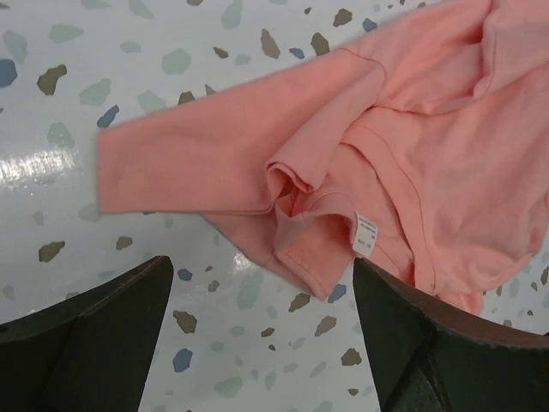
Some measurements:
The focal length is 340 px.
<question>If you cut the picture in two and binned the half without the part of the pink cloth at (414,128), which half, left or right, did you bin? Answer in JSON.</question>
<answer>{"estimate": "left"}</answer>
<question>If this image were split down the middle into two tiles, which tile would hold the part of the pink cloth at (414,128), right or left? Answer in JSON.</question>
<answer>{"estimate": "right"}</answer>
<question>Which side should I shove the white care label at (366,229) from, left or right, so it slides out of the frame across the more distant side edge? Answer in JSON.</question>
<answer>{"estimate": "right"}</answer>
